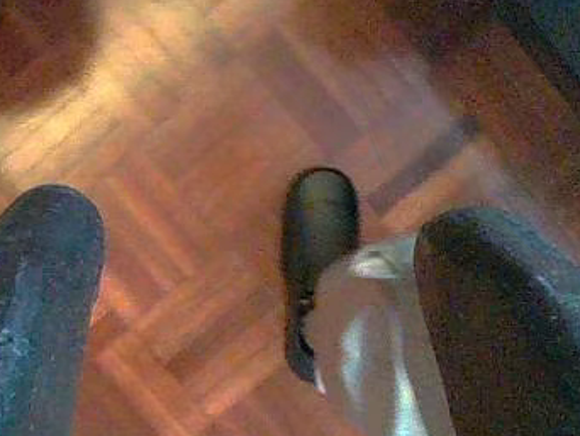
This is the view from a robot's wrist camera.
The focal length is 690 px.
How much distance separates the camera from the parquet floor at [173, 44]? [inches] roughly 24.9 inches
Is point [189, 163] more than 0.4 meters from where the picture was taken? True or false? true
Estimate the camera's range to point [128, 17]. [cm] roughly 62.6 centimeters
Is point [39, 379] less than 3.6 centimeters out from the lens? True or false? false
